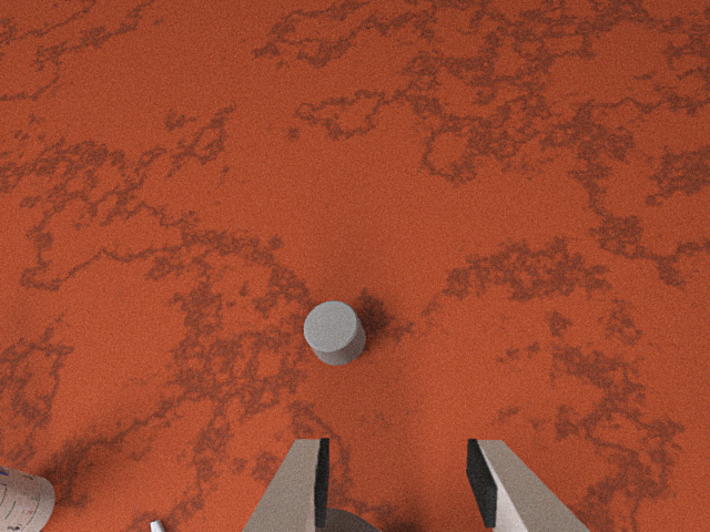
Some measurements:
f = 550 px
The cylinder at (334, 333) is at a depth of 37 cm.
The distance from the camera to pixel (311, 74) is 56 cm.
Relative to pixel (378, 284), pixel (183, 142) is further back by 13 cm.
The distance from the camera to pixel (144, 418) is 40 cm.
The distance of the cylinder at (334, 333) from pixel (292, 411) is about 6 cm.
From the viewpoint of this photo, pixel (292, 411) is 38 cm away.
The estimated distance from pixel (159, 492) to pixel (144, 418) is 6 cm.
